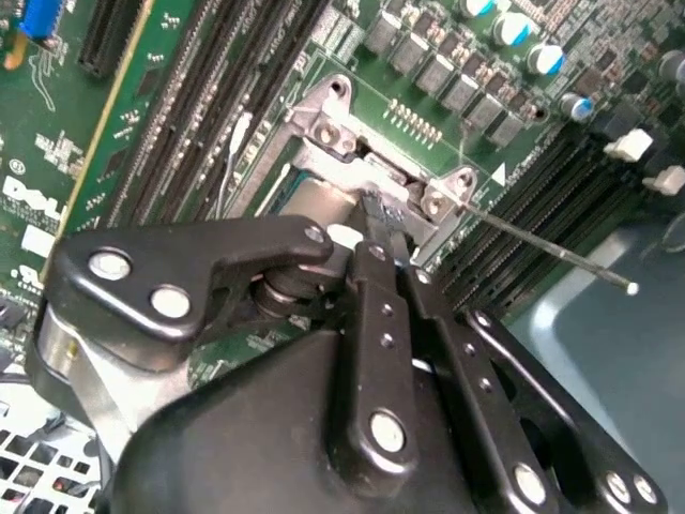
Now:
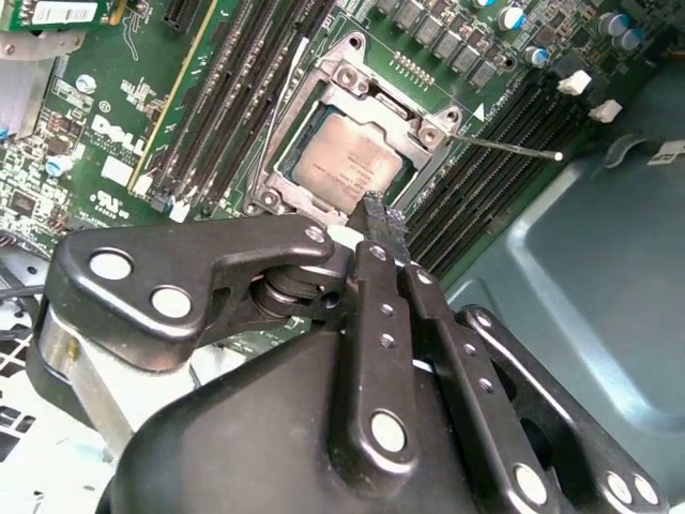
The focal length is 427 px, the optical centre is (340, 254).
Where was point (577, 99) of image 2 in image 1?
[631, 165]
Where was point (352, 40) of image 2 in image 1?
[334, 85]
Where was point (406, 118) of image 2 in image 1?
[404, 183]
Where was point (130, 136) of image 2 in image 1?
[53, 202]
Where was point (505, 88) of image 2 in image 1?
[534, 145]
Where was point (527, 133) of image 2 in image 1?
[560, 200]
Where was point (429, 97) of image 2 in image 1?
[435, 157]
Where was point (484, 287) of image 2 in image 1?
hidden
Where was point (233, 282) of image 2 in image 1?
on the gripper
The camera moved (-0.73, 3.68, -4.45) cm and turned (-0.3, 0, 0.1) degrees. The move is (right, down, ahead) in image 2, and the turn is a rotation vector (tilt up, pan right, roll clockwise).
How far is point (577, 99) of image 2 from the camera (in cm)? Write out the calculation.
Match in image 1: (631, 165)
Lens distortion: small
Without the rotation = (631, 165) rotated by (0.3, 0, -0.1) degrees = (631, 162)
Parallax in y = 162 - 99 = 63 px
Pixels from centre = 162 - 254 = -92 px
Depth = (focal length × move down - pixels from centre × move ahead) / parallax = (427 × 3.68 - (-92) × (-4.45)) / 63 = (1571.36 - 409.4) / 63 = 1161.96 / 63 = 18.4 cm
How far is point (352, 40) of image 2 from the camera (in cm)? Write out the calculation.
Match in image 1: (334, 85)
Lens distortion: small
Without the rotation = (334, 85) rotated by (0.3, 0, -0.1) degrees = (334, 82)
Parallax in y = 82 - 40 = 42 px
Pixels from centre = 82 - 254 = -172 px
Depth = (focal length × move down - pixels from centre × move ahead) / parallax = (427 × 3.68 - (-172) × (-4.45)) / 42 = (1571.36 - 765.4) / 42 = 805.96 / 42 = 19.2 cm
